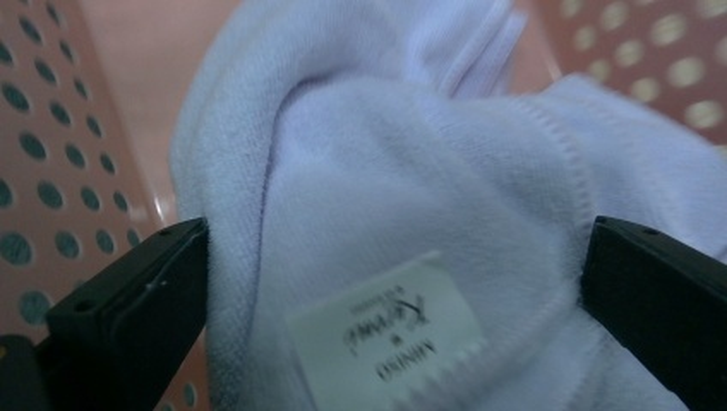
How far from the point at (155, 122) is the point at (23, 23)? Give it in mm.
My estimate is 49 mm.
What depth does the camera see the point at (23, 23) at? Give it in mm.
That's 120 mm.
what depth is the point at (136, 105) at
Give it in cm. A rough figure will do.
Looks like 16 cm.
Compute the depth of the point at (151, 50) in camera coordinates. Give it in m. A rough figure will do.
It's about 0.16 m away.
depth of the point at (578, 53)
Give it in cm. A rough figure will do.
It's roughly 17 cm from the lens.
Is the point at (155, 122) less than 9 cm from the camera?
No
